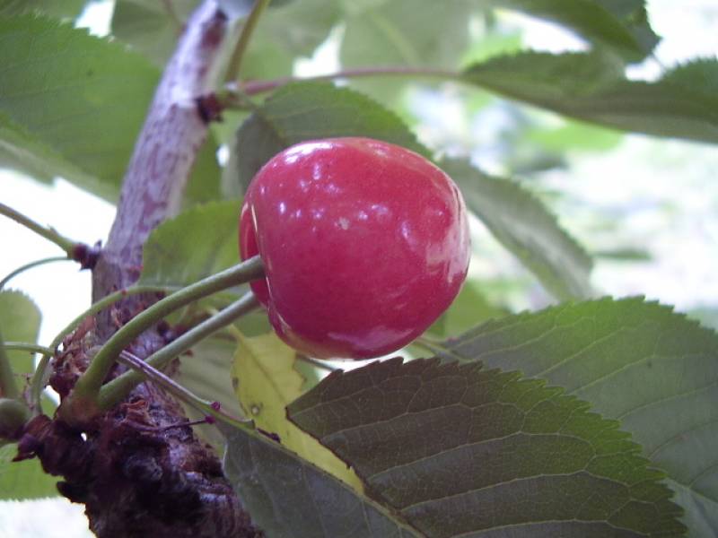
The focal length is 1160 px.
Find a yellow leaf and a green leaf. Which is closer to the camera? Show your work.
Yellow leaf: pixel (275, 394), depth ≈ 13.4 cm
Green leaf: pixel (381, 123), depth ≈ 15.9 cm
Depths: 13.4 < 15.9
Answer: yellow leaf
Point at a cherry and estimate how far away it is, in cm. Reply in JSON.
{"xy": [354, 244], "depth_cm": 11.5}
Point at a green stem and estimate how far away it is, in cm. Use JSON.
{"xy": [348, 74], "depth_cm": 18.7}
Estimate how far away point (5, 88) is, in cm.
14.4
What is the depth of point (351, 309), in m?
0.12
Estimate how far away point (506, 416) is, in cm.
12.0
